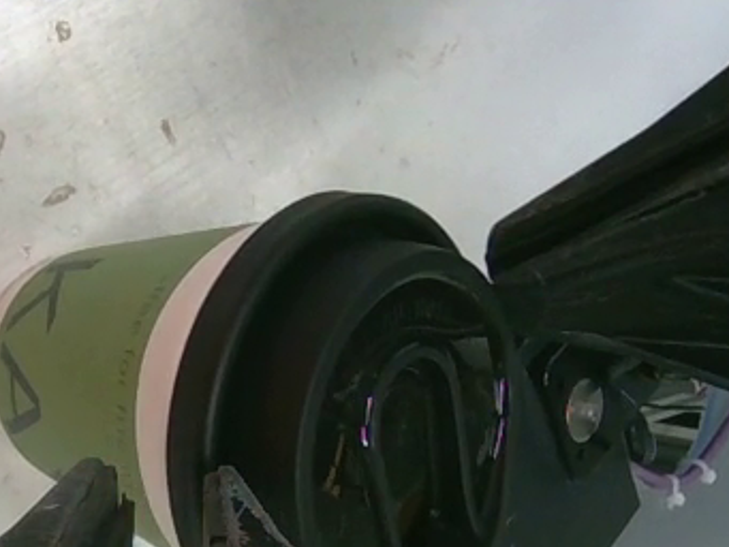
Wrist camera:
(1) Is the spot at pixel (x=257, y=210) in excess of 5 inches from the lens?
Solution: yes
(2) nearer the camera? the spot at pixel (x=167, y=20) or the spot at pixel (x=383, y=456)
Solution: spot at pixel (x=383, y=456)
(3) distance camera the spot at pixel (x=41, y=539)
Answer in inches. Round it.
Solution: 4
